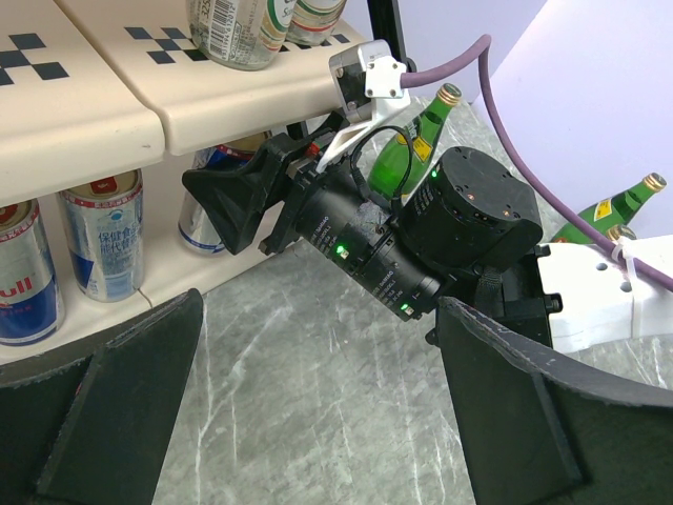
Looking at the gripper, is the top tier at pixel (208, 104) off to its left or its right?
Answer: Left
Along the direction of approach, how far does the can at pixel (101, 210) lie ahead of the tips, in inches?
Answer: 4 in
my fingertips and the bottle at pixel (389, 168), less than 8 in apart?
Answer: No
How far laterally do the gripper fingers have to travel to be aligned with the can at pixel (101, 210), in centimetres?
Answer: Left by 14 cm
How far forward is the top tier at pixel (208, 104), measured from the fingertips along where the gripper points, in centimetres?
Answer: 13 cm
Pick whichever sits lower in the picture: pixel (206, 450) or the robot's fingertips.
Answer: Pixel (206, 450)
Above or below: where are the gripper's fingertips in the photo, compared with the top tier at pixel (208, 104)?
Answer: Below
